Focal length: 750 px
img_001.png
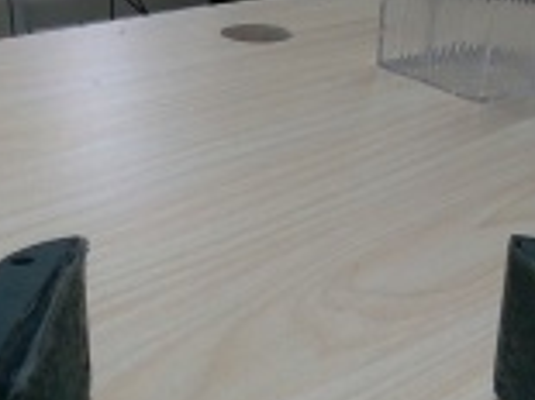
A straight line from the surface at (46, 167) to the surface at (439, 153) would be 0.175 m long.
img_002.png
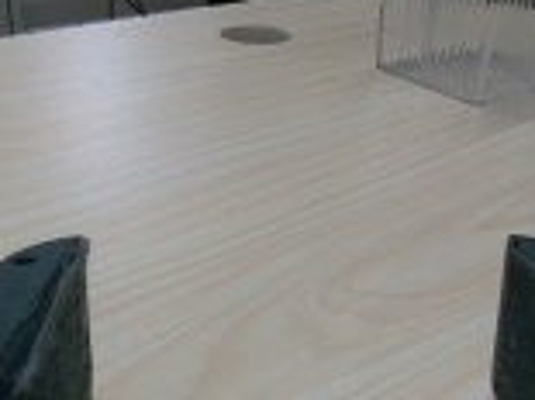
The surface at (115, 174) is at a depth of 0.309 m.
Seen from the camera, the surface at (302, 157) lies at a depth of 0.336 m.
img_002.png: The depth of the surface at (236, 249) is 0.261 m.
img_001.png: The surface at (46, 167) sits 0.310 m from the camera.
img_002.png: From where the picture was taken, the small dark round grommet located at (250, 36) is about 0.515 m away.
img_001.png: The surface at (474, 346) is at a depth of 0.219 m.
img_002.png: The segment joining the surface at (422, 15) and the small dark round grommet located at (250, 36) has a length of 0.137 m.
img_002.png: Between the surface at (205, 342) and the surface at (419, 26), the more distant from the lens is the surface at (419, 26).
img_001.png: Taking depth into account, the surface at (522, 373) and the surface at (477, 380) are 0.114 m apart.
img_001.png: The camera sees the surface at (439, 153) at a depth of 0.348 m.
